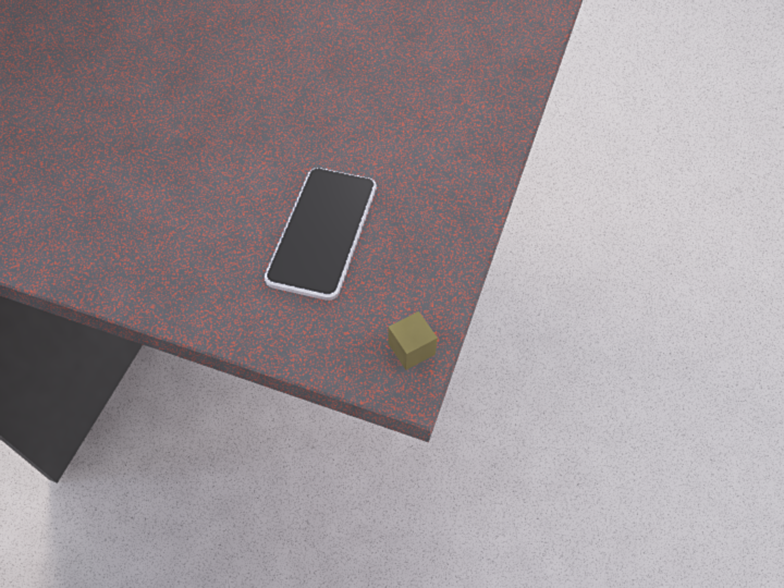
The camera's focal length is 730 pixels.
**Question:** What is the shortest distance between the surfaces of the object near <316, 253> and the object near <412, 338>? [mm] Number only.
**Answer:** 66

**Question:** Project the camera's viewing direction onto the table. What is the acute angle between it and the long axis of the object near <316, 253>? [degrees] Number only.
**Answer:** 14

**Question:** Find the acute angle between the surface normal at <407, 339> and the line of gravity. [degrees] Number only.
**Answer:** 0

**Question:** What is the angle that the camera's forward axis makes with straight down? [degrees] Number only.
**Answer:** 32

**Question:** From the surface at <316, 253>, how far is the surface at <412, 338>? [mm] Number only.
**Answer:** 135

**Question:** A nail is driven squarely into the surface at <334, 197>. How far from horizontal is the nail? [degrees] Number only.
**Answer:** 90

